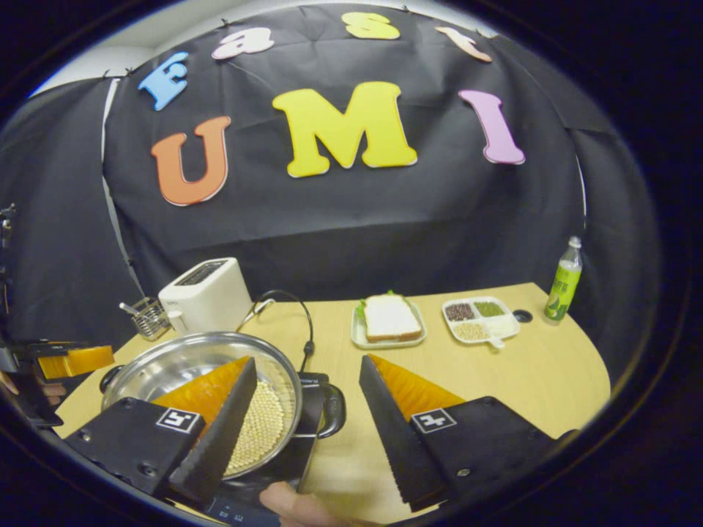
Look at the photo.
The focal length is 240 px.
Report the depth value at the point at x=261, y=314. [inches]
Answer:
22 inches
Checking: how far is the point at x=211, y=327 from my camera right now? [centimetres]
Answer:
41 centimetres
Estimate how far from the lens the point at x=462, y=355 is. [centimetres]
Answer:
37 centimetres
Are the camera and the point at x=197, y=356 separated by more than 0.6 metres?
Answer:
no
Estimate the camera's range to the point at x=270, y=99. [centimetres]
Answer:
51 centimetres
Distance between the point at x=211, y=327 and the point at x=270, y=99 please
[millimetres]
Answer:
718 millimetres
